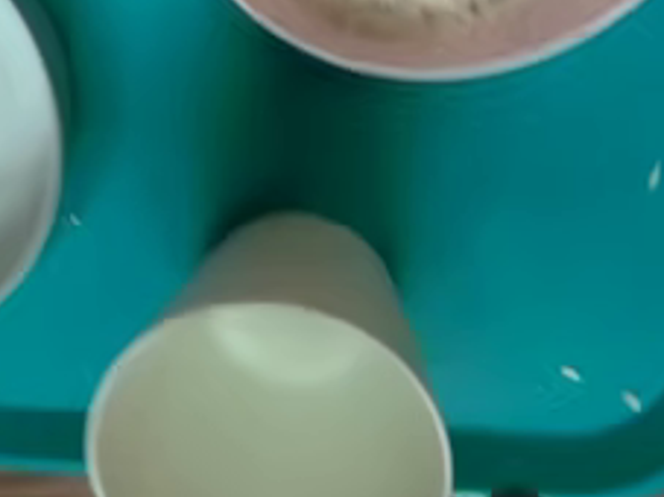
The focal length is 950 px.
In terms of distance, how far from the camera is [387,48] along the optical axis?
0.704 feet

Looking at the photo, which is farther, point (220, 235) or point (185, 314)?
point (220, 235)

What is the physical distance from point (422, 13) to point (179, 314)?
8.8 cm

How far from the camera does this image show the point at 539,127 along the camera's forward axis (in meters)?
0.262

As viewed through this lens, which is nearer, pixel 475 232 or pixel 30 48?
pixel 30 48

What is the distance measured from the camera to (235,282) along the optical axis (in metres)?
0.209

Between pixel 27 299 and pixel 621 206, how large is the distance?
0.570 ft

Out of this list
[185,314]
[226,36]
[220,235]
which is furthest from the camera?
[220,235]

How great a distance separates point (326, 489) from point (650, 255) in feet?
0.370

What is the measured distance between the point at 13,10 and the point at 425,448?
13.2 cm

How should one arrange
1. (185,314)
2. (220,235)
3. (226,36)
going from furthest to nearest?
(220,235) → (226,36) → (185,314)

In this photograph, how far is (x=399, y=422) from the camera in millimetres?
209

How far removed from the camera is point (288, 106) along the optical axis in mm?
264

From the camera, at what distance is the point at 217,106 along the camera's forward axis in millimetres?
264

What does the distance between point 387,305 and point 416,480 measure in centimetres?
4.1

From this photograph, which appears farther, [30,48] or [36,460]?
[36,460]

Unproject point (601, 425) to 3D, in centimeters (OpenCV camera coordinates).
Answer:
(7.4, 5.0, 29.1)

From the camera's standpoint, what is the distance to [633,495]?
282mm

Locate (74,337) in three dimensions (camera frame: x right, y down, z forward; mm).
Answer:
(-81, 28, 293)

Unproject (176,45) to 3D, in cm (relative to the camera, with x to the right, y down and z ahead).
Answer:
(-4.3, -5.7, 25.9)

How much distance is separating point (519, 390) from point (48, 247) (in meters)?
0.144

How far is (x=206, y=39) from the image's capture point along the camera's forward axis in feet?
0.848

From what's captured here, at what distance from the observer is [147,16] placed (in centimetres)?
25.7
